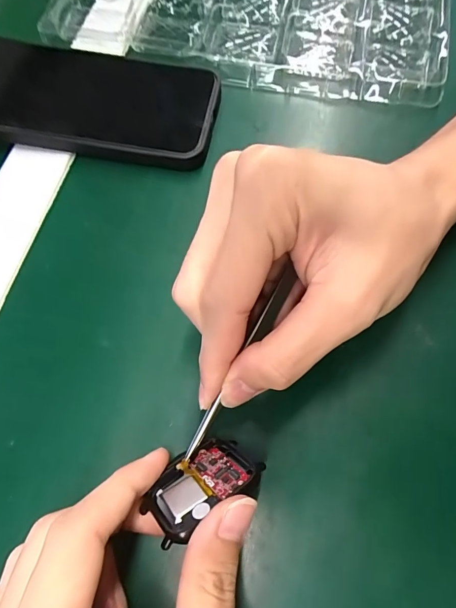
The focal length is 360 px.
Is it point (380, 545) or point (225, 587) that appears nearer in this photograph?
point (225, 587)

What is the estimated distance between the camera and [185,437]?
163 mm

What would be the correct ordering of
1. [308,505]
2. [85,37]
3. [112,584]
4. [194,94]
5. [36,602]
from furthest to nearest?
[85,37] → [194,94] → [308,505] → [112,584] → [36,602]

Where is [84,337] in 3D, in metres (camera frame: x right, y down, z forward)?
(-0.075, 0.020, 0.195)

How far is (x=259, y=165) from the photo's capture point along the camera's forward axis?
13.0 cm

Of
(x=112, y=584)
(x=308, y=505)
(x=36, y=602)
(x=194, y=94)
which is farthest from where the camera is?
(x=194, y=94)

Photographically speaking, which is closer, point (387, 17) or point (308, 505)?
point (308, 505)

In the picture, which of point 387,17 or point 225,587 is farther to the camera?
point 387,17

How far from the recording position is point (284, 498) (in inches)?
5.95

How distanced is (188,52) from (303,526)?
30.7cm

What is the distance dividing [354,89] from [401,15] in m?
0.09

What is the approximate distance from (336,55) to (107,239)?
0.694 feet

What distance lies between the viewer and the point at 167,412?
174 millimetres

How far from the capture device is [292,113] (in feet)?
0.88

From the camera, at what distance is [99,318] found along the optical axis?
0.20 metres

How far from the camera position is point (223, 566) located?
0.358ft

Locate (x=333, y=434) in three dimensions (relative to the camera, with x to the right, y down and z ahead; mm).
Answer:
(52, 65, 164)

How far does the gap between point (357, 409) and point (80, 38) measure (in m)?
0.32

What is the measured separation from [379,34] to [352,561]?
13.81 inches

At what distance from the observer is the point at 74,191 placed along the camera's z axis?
24.5 cm

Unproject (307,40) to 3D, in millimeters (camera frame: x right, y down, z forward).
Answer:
(60, -187, 297)

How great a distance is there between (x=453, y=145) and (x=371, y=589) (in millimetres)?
200

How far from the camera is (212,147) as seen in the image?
25.8 centimetres
